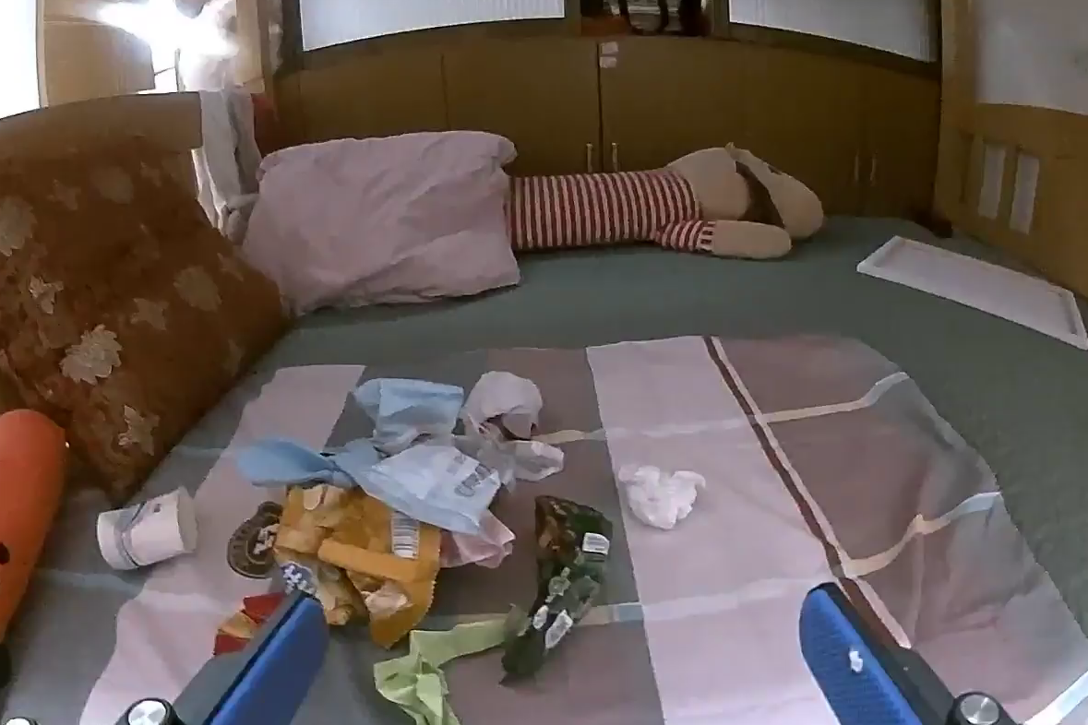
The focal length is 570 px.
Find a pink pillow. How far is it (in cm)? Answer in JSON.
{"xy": [389, 220], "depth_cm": 87.4}
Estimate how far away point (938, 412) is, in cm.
53.8
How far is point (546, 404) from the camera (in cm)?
58.2
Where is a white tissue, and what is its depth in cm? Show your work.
Location: (659, 493)
Edge pixels: (622, 492), (694, 502)
Span in the image = √((694 - 622)² + (502 - 492)²) = 73 px
Physical span ≈ 5.5 cm
Distance = focal length · physical span / span in the image = 570 · 5.5 / 73 = 42.9 cm
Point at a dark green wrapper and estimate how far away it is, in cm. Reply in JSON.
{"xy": [565, 580], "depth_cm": 32.3}
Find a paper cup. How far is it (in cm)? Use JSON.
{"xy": [145, 539], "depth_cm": 36.0}
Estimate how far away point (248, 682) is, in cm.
7.3
